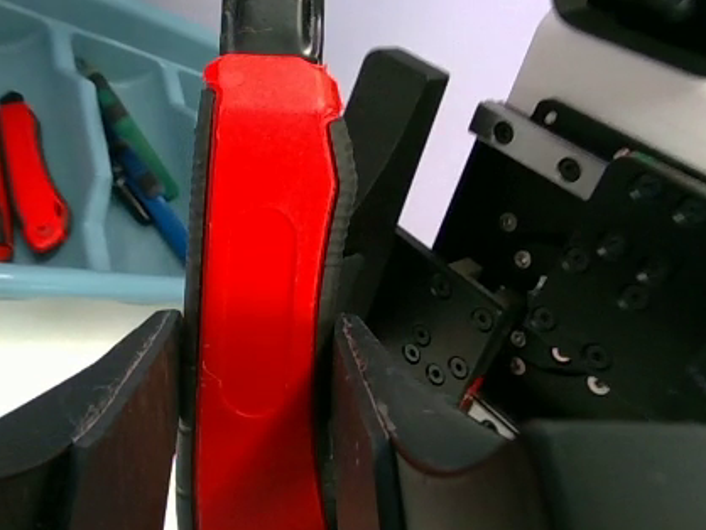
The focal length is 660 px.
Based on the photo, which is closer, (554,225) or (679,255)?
(679,255)

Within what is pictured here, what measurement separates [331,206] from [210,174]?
2.3cm

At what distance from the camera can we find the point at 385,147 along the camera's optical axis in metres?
0.17

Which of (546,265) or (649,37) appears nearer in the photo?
(649,37)

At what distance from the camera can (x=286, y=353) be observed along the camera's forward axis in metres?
0.13

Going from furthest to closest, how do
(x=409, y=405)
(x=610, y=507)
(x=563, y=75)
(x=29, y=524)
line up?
(x=563, y=75), (x=409, y=405), (x=29, y=524), (x=610, y=507)

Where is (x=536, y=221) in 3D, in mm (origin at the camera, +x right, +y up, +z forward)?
(47, 11, 179)

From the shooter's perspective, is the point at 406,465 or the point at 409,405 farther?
the point at 409,405

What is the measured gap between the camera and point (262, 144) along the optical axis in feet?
0.38

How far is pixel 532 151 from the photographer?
174 millimetres

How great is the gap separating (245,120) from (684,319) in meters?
0.10

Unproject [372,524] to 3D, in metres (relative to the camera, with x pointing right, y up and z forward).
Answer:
(0.002, -0.032, 0.083)

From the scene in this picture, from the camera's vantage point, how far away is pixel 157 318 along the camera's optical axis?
0.449ft

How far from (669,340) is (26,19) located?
21.66 inches

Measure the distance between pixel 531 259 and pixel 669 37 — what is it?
0.205 feet

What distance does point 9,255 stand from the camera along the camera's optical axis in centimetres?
44.8

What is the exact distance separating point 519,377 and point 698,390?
0.146ft

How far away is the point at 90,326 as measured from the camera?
503 mm

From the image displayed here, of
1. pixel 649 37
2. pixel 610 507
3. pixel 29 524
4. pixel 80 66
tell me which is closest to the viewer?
pixel 610 507

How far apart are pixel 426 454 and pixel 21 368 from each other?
17.58 inches

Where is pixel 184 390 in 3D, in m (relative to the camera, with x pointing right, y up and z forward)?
(-0.034, -0.025, 0.129)

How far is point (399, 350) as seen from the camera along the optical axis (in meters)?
0.20

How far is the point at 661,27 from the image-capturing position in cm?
14.4
